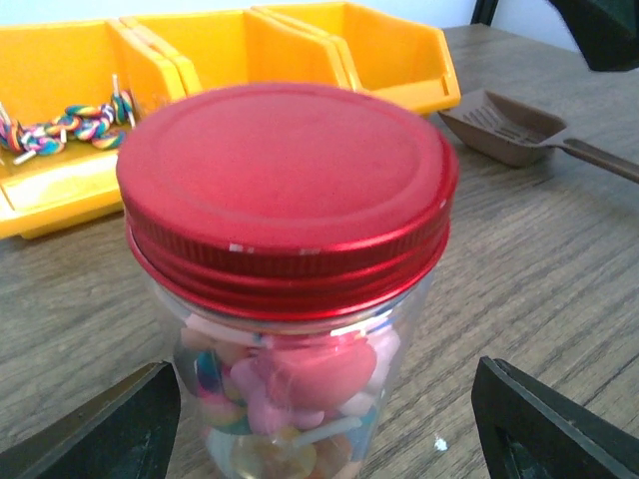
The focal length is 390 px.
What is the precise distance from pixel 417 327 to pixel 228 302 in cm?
15.5

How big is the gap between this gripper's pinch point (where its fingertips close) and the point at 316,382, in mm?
23

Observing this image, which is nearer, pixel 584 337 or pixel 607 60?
pixel 607 60

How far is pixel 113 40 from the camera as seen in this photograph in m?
0.309

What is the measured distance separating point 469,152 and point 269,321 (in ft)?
1.077

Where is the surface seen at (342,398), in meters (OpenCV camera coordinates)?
(0.004, 0.032, 0.080)

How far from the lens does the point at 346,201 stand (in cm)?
6.0

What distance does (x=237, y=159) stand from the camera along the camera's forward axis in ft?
0.222

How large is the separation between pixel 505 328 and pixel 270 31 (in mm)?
305

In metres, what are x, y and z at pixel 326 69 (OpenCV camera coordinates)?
(0.003, -0.132, 0.295)

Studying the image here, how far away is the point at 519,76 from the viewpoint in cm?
51.7

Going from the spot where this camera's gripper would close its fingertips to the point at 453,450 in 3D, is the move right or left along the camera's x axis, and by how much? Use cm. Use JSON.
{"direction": "right", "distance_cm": 5.1}

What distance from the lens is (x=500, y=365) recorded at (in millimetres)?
86

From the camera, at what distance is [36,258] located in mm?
217

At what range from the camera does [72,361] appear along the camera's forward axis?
0.172 meters

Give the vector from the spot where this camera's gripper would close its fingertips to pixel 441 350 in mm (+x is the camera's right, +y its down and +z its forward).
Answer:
(56, 17, 93)

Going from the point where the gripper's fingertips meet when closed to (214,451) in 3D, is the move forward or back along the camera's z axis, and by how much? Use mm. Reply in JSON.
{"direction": "forward", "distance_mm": 24}

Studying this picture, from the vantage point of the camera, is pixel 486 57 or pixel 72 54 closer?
pixel 72 54

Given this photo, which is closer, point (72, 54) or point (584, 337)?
point (584, 337)

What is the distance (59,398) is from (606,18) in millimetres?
250

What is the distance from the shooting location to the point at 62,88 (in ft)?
1.032

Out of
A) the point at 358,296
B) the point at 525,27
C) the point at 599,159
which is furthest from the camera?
the point at 525,27

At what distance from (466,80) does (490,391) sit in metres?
0.491

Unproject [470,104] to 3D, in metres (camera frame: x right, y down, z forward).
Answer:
(0.145, -0.137, 0.383)

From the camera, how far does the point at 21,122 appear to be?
12.19 inches

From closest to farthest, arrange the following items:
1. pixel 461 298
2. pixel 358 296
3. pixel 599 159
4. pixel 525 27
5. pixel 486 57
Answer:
pixel 358 296 → pixel 461 298 → pixel 599 159 → pixel 486 57 → pixel 525 27

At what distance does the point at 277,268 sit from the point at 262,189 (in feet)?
0.047
